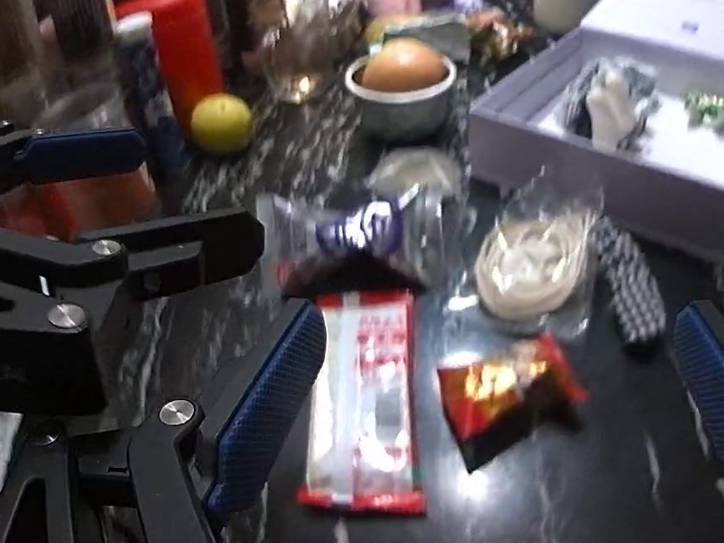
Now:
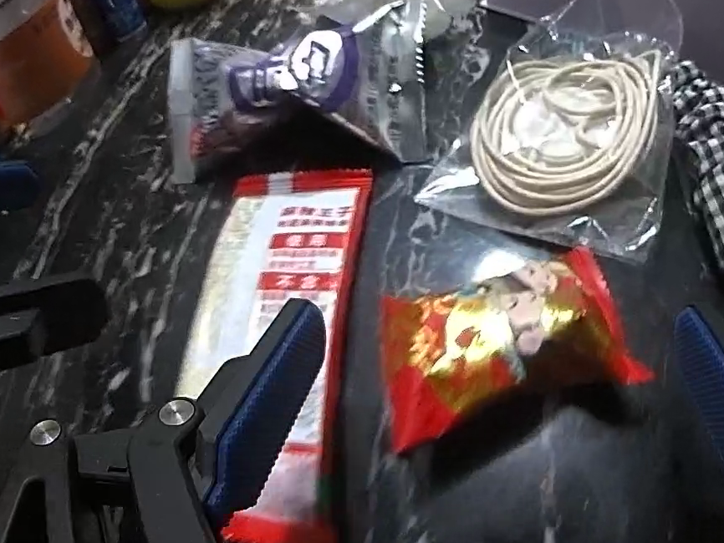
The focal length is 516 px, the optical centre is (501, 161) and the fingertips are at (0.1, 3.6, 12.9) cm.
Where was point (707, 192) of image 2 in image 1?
[617, 300]
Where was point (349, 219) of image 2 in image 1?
[404, 324]
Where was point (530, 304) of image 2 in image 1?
[523, 362]
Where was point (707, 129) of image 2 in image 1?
[617, 262]
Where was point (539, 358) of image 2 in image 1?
[530, 390]
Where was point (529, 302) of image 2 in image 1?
[523, 361]
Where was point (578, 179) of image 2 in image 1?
[541, 297]
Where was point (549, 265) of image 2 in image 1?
[528, 345]
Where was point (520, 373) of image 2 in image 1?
[522, 398]
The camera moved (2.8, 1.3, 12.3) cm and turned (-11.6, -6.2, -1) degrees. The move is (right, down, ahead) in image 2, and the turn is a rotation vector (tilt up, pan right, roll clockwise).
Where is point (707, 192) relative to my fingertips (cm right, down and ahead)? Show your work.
In image 1: (617, 300)
Lens distortion: too large to triangulate
Depth by eye ≈ 15.8 cm
Right of the camera ≈ 6.7 cm
Down from the camera ≈ 1.0 cm
Offset = (right, down, depth) - fingertips = (6.7, 1.0, 15.8) - (0.1, 3.6, 12.9) = (6.6, -2.6, 2.9) cm
Between the fingers? no
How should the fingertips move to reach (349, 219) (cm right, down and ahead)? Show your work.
In image 1: (404, 324)
Lens distortion: small
Corrected for the turn = (404, 324) rotated by (11.6, 6.2, 1) degrees = (462, 212)
Parallax in x = 462 - 349 = 113 px
Pixels from centre = 462 - 501 = -39 px
Depth = (focal length × move right - pixels from centre × move ahead) / parallax = (516 × 2.8 - (-39) × 12.3) / 113 = (1444.8 - (-479.7)) / 113 = 1924.5 / 113 = 17.0 cm
Right of the camera ≈ -5.2 cm
Down from the camera ≈ 2.0 cm
Offset = (right, down, depth) - fingertips = (-5.2, 2.0, 17.0) - (0.1, 3.6, 12.9) = (-5.3, -1.6, 4.1) cm
Between the fingers? no
